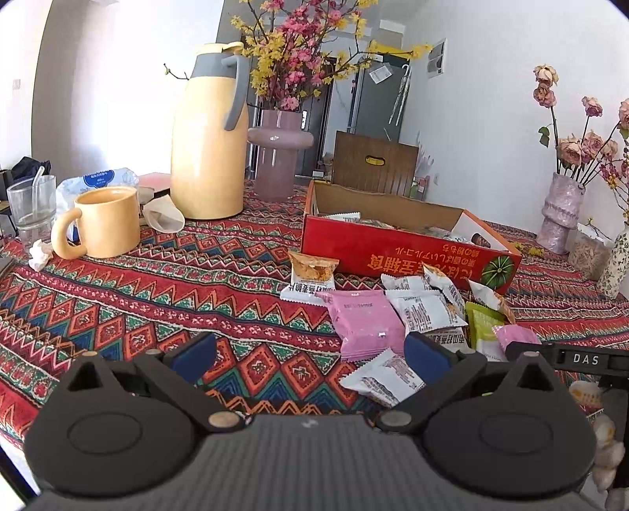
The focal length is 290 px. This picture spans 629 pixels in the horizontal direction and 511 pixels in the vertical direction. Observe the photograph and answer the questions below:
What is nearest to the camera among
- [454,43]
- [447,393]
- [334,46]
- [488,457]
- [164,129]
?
[488,457]

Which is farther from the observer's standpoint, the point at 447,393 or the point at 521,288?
the point at 521,288

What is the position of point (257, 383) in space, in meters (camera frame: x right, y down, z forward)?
(-0.040, 0.090, 0.202)

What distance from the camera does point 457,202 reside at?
1.63m

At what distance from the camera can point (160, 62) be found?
2106mm

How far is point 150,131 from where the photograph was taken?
2431mm

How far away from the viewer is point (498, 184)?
1.20m

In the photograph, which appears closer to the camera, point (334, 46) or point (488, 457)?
point (488, 457)

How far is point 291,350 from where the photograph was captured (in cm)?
23.7

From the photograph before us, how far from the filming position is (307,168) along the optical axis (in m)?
4.49

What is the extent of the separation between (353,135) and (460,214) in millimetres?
884

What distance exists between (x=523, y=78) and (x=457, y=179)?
2.674ft

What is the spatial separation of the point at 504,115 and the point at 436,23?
61.40 inches

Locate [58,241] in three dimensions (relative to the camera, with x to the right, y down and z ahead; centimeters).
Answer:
(-30.5, -2.4, 25.7)

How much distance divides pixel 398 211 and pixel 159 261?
1.438 feet

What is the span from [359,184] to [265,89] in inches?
32.87

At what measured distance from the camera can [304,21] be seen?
415mm

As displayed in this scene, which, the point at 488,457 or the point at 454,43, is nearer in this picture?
the point at 488,457

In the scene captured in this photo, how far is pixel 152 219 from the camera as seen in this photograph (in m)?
0.40

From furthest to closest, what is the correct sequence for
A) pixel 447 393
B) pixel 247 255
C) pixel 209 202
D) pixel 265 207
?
1. pixel 265 207
2. pixel 209 202
3. pixel 247 255
4. pixel 447 393

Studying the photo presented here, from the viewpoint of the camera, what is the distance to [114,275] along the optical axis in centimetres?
29.1

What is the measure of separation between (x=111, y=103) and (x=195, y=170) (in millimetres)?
3079

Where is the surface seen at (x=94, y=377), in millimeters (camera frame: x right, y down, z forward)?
(-70, 37, 70)
